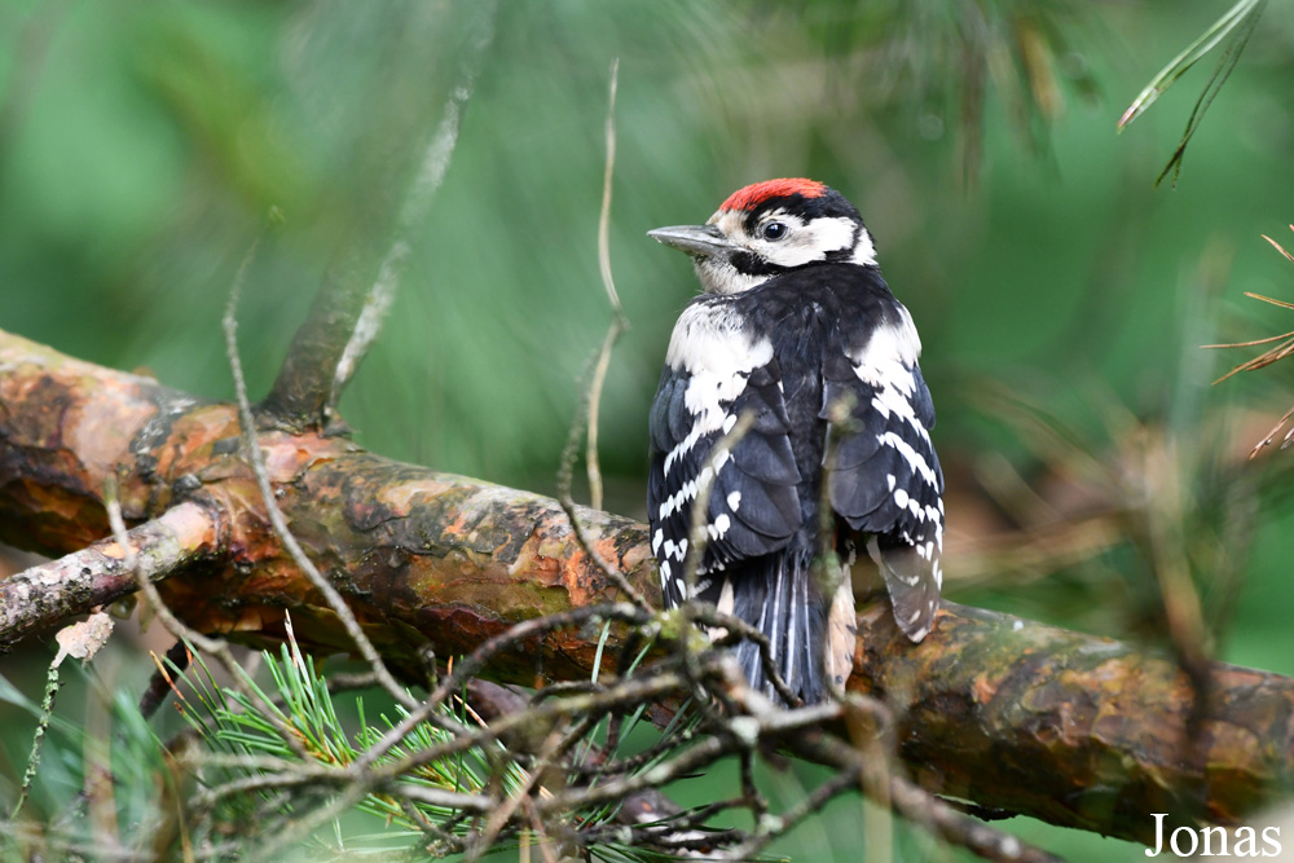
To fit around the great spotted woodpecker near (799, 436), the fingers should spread 9.4 cm.
